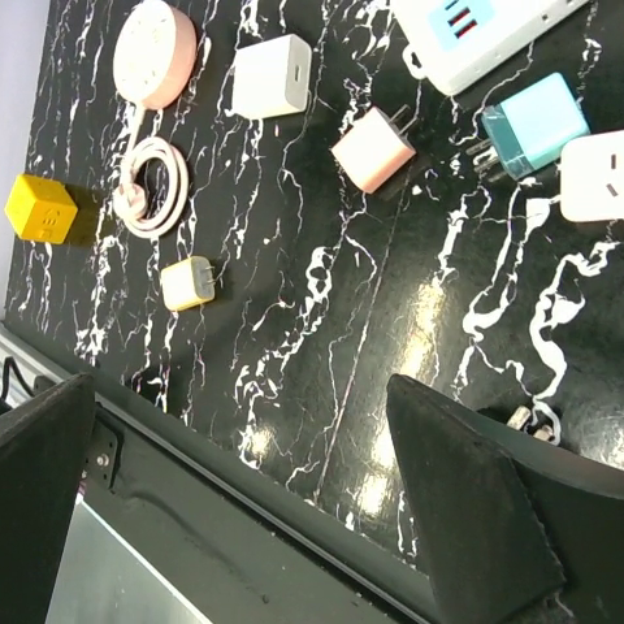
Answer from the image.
Input: Nudge the pink plug seen at (373,148) a little leftward in the picture: are the white adapter and the pink plug seen at (373,148) then closer together or further apart?
a) further apart
b) closer together
Output: b) closer together
Input: Reading the image from its top edge downward, does the white adapter come before the yellow cube seen at (42,209)?
a) no
b) yes
Output: b) yes
Input: If the white socket block seen at (611,176) were pushed directly toward the centre of the photo, which way would it move in the image, left or right?
a) right
b) left
Output: b) left
Input: Leaving out the nearer of the white socket block seen at (611,176) and the white adapter to the camera, is the white socket block seen at (611,176) the one left?
a) yes
b) no
Output: b) no
Input: If the image were mirrored left-to-right, which side would the yellow cube seen at (42,209) be on relative to the white adapter, right or left?
a) left
b) right
Output: b) right
Input: After a 180-degree roll of the camera about its lens axis, is the pink plug seen at (373,148) pictured to the right or left of the small yellow plug seen at (186,281)?
a) right
b) left
Output: b) left
